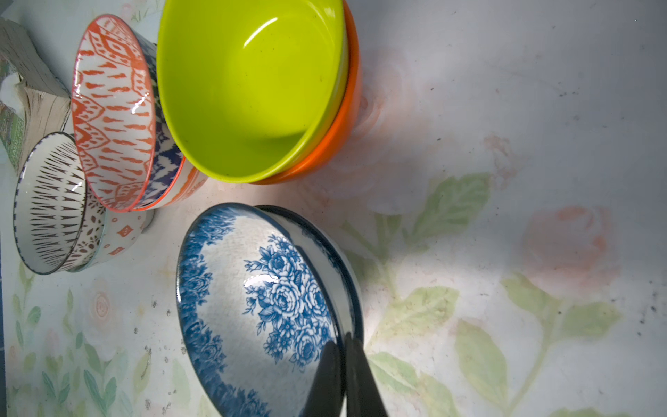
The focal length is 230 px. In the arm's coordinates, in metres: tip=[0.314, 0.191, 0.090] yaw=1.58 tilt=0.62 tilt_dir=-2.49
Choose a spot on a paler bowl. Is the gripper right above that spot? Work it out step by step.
Paler bowl: at (258, 317)
Going straight down, the gripper lands at: (380, 294)
Error right in the picture ≈ -0.066 m
Error up in the picture ≈ -0.008 m
Picture right, in the arm's axes = (cos(yaw), sin(yaw)) = (cos(1.58), sin(1.58)) = (-0.009, 1.000)
Picture up, in the arm's axes = (-sin(yaw), cos(yaw)) = (-1.000, -0.009)
Move = error right × picture right + error up × picture up = -0.066 × (-0.009, 1.000) + (-0.008) × (-1.000, -0.009) = (0.009, -0.066) m
Target = tip + move = (0.314, 0.191) + (0.009, -0.066) = (0.323, 0.125) m
Distance to move = √(0.009² + (-0.066)²) = 0.067 m
Lined up (within 0.02 m)? 0.067 ≥ 0.02, so no
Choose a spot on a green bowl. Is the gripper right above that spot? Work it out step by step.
Green bowl: at (253, 59)
Going straight down, the gripper lands at: (380, 294)
Error right in the picture ≈ -0.066 m
Error up in the picture ≈ 0.141 m
Picture right, in the arm's axes = (cos(yaw), sin(yaw)) = (cos(1.58), sin(1.58)) = (-0.009, 1.000)
Picture up, in the arm's axes = (-sin(yaw), cos(yaw)) = (-1.000, -0.009)
Move = error right × picture right + error up × picture up = -0.066 × (-0.009, 1.000) + 0.141 × (-1.000, -0.009) = (-0.140, -0.067) m
Target = tip + move = (0.314, 0.191) + (-0.140, -0.067) = (0.174, 0.124) m
Distance to move = √((-0.140)² + (-0.067)²) = 0.155 m
Lined up (within 0.02 m)? 0.155 ≥ 0.02, so no
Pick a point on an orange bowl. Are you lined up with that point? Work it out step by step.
Orange bowl: at (339, 132)
Going straight down, the gripper lands at: (380, 294)
Error right in the picture ≈ -0.007 m
Error up in the picture ≈ 0.090 m
Picture right, in the arm's axes = (cos(yaw), sin(yaw)) = (cos(1.58), sin(1.58)) = (-0.009, 1.000)
Picture up, in the arm's axes = (-sin(yaw), cos(yaw)) = (-1.000, -0.009)
Move = error right × picture right + error up × picture up = -0.007 × (-0.009, 1.000) + 0.090 × (-1.000, -0.009) = (-0.090, -0.008) m
Target = tip + move = (0.314, 0.191) + (-0.090, -0.008) = (0.224, 0.183) m
Distance to move = √((-0.090)² + (-0.008)²) = 0.090 m
Lined up (within 0.02 m)? 0.090 ≥ 0.02, so no
